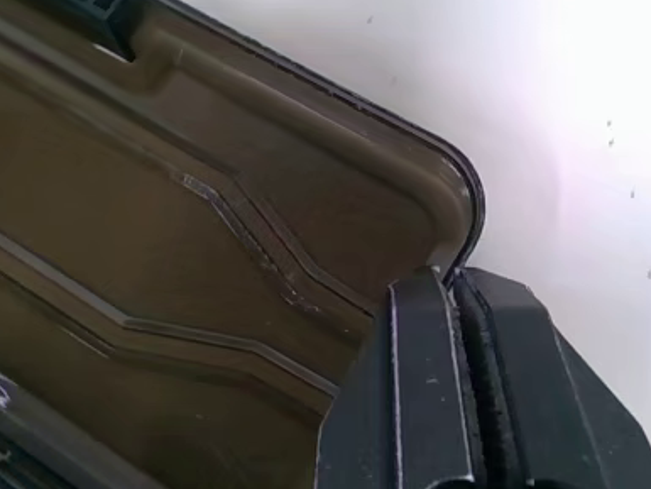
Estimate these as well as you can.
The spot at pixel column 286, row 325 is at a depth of 4 inches.
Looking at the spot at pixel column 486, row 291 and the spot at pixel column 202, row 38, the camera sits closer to the spot at pixel column 486, row 291.
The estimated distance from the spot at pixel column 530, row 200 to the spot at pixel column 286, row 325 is 2 inches.
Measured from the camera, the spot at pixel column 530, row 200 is 5 inches away.
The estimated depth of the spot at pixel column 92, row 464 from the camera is 4 inches.
